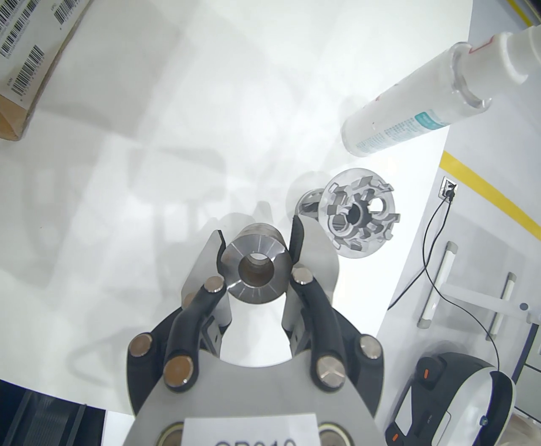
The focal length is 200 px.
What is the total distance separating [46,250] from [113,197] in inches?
2.38

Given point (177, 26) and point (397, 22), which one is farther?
point (397, 22)

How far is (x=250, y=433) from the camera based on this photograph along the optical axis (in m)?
0.046

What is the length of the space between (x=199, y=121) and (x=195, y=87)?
0.026 meters

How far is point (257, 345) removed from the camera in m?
0.181

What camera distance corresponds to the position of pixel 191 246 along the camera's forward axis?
161 mm

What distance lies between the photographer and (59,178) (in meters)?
0.136

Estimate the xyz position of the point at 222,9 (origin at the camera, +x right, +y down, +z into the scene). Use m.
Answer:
(-0.032, -0.172, 0.148)

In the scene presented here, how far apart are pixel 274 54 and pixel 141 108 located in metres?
0.115

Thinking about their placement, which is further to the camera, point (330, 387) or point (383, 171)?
point (383, 171)

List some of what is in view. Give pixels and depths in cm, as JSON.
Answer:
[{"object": "white bottle", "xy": [397, 123], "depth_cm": 12.6}, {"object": "metal cylinder", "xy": [256, 275], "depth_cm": 10.4}]

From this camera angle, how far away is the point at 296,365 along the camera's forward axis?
6.0 centimetres

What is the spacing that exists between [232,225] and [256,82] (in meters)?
0.119

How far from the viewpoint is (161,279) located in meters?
0.158

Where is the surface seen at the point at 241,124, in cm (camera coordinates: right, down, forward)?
(-1.8, -7.9, 15.9)

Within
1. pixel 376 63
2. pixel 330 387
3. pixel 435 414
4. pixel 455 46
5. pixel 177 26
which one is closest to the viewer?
pixel 330 387

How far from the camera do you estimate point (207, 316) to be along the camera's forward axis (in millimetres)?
78

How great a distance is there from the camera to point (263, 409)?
51mm
